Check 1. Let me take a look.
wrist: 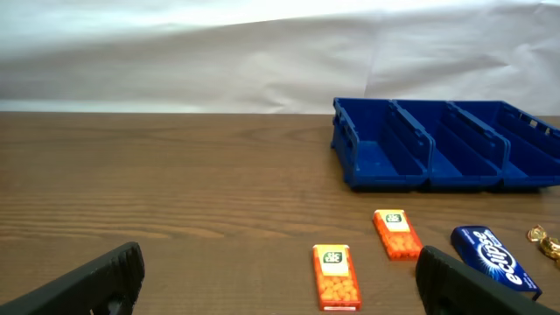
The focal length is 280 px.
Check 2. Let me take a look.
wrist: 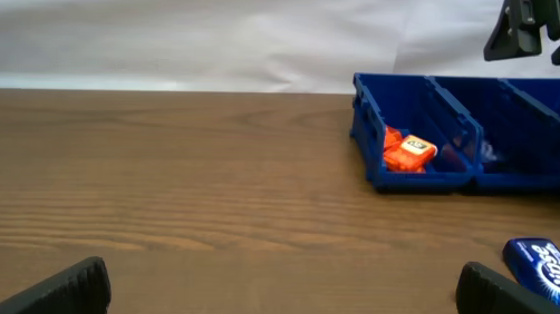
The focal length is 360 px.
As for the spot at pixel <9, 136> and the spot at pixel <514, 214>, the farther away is the spot at pixel <9, 136>.
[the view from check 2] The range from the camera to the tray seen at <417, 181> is 37.9 cm.
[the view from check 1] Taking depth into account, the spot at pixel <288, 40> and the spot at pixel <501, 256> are 46.0 cm apart.
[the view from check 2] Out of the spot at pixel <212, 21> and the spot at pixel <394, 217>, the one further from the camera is the spot at pixel <212, 21>.
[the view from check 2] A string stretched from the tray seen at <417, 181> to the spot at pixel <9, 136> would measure 51.5 cm.
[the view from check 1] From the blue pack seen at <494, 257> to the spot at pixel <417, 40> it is 42.7 cm.
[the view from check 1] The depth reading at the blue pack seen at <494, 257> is 27.5 cm.
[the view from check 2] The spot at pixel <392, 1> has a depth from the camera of 53.9 cm.
